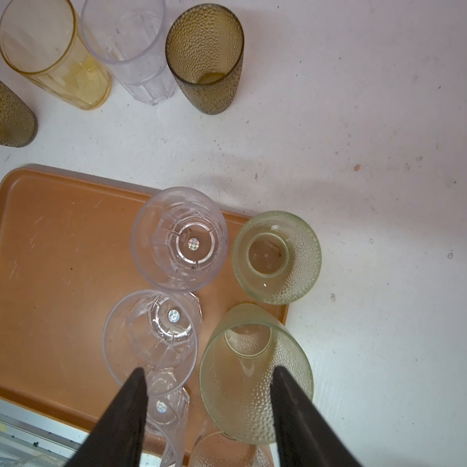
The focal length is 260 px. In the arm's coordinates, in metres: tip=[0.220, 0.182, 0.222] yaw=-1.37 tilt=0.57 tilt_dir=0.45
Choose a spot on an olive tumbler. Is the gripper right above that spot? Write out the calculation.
Olive tumbler: pixel (205, 34)
Where the gripper would land: (230, 295)
Offset right in the picture ~ -0.020 m
Offset up in the picture ~ 0.251 m
Picture right, in the arm's axes = (cos(yaw), sin(yaw)) = (cos(-1.37), sin(-1.37)) = (0.199, -0.980)
Picture up, in the arm's axes = (-sin(yaw), cos(yaw)) = (0.980, 0.199)
Move = offset right * picture right + offset up * picture up = -0.020 * (0.199, -0.980) + 0.251 * (0.980, 0.199) = (0.242, 0.070) m
Goal = tip + move = (0.220, 0.182) + (0.242, 0.070) = (0.462, 0.252) m
Length of the move = sqrt(0.242**2 + 0.070**2) = 0.252 m
Lined up (within 0.02 m)? 0.252 >= 0.02, so no
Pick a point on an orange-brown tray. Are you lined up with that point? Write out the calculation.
Orange-brown tray: pixel (60, 271)
Where the gripper would land: (230, 295)
Offset right in the picture ~ -0.213 m
Offset up in the picture ~ 0.024 m
Picture right, in the arm's axes = (cos(yaw), sin(yaw)) = (cos(-1.37), sin(-1.37)) = (0.199, -0.980)
Picture up, in the arm's axes = (-sin(yaw), cos(yaw)) = (0.980, 0.199)
Move = offset right * picture right + offset up * picture up = -0.213 * (0.199, -0.980) + 0.024 * (0.980, 0.199) = (-0.019, 0.214) m
Goal = tip + move = (0.220, 0.182) + (-0.019, 0.214) = (0.201, 0.396) m
Length of the move = sqrt((-0.019)**2 + 0.214**2) = 0.215 m
Lined up (within 0.02 m)? 0.215 >= 0.02, so no
